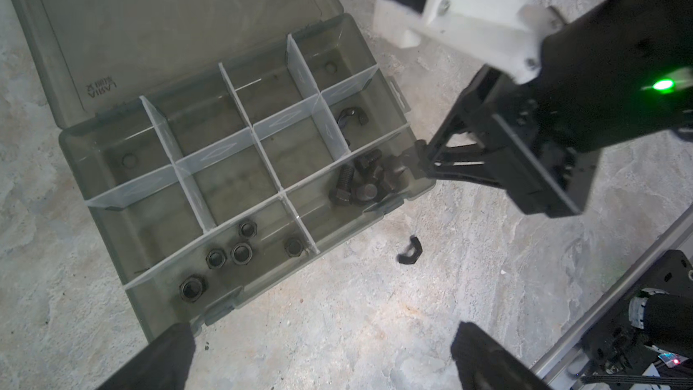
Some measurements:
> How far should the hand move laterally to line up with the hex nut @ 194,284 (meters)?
0.130 to the left
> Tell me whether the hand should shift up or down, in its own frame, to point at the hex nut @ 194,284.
down
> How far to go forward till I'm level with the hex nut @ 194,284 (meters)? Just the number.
0.136
